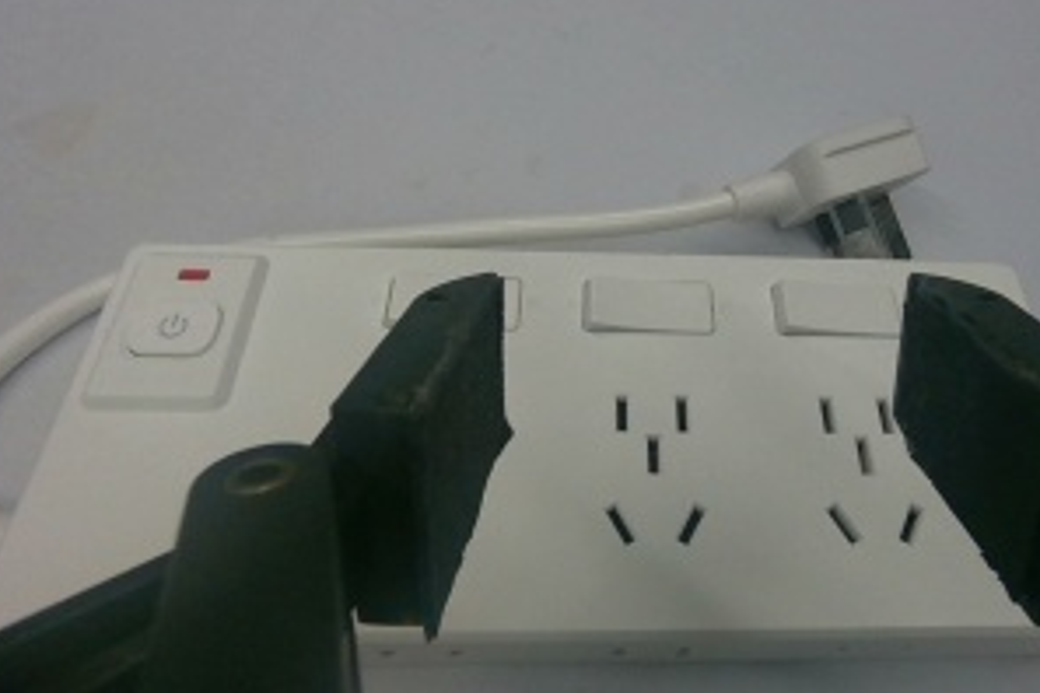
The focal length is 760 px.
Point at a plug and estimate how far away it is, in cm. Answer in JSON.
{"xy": [821, 190], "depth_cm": 19.3}
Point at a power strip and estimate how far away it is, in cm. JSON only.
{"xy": [719, 523], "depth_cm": 14.7}
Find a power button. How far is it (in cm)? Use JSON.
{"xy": [173, 327], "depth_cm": 16.4}
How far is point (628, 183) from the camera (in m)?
0.229
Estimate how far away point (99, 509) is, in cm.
14.3
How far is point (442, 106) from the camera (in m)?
0.241
